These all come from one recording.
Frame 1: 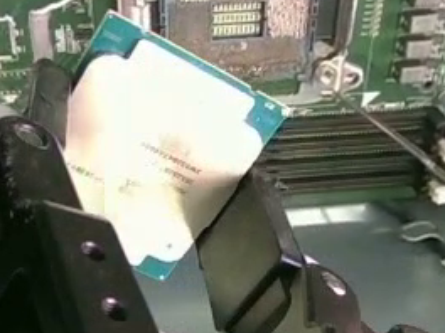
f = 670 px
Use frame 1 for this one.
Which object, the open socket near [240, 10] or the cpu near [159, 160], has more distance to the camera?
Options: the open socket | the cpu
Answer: the open socket
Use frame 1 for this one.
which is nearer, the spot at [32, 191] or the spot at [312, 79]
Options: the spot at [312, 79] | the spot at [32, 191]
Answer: the spot at [32, 191]
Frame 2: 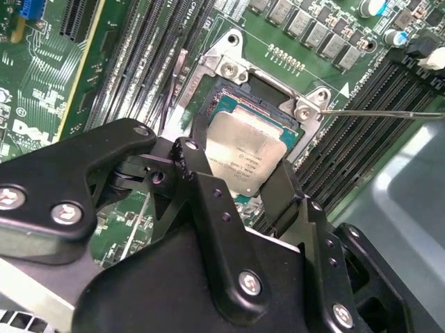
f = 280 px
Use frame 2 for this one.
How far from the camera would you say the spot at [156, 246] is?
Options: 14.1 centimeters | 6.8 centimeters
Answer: 6.8 centimeters
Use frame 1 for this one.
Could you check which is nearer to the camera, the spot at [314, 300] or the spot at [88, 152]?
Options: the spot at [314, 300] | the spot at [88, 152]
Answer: the spot at [314, 300]
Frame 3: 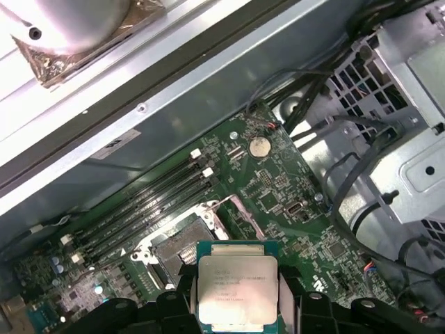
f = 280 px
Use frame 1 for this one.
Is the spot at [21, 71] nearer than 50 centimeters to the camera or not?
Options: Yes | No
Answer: Yes
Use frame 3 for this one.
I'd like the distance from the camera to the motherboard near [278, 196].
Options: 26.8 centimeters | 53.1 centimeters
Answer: 26.8 centimeters
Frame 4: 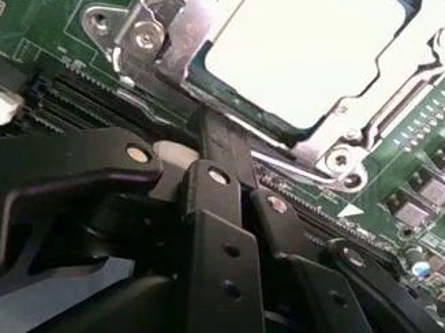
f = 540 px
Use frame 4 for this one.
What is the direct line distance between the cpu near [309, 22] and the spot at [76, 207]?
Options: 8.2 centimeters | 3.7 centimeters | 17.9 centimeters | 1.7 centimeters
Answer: 8.2 centimeters
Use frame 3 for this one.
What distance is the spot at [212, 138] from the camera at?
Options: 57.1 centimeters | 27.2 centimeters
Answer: 27.2 centimeters
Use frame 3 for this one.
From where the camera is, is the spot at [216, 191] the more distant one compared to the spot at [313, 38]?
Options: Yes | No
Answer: Yes
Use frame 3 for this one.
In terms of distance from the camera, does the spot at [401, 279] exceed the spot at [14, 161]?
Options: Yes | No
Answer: Yes
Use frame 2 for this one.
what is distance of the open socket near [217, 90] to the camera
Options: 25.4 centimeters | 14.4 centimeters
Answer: 14.4 centimeters
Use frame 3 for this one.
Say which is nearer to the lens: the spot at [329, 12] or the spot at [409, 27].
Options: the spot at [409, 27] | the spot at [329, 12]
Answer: the spot at [329, 12]
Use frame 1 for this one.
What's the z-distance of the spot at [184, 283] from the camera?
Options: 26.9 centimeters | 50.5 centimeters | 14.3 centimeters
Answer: 26.9 centimeters
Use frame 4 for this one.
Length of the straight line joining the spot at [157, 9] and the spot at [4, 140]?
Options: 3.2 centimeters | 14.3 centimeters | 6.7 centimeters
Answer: 6.7 centimeters
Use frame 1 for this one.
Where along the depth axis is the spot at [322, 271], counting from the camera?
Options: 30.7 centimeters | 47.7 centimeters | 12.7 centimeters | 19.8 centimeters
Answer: 12.7 centimeters
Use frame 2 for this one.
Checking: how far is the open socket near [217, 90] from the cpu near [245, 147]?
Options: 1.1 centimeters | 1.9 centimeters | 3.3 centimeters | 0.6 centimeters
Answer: 3.3 centimeters
